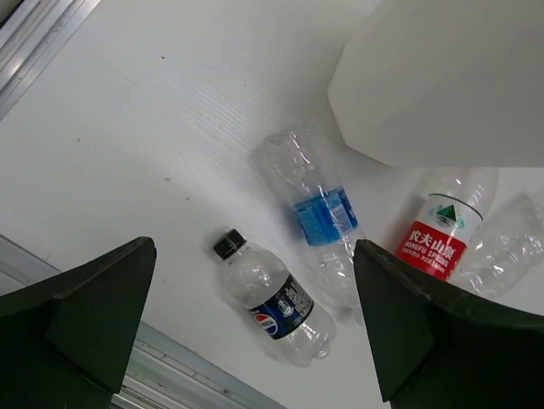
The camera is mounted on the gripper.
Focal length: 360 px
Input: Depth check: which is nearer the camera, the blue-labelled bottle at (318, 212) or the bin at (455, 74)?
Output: The bin sits closer.
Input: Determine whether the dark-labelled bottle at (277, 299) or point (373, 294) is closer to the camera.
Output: Pretty sure it's point (373, 294).
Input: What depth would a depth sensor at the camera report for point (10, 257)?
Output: The depth is 335 millimeters.
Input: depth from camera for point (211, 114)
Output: Looks like 379 millimeters.
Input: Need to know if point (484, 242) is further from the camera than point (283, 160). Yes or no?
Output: Yes.
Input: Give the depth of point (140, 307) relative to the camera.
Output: 137 millimeters, roughly.
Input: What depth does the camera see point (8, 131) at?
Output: That's 332 millimeters.
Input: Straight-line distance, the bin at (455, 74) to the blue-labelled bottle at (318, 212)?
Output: Estimated: 178 millimeters.
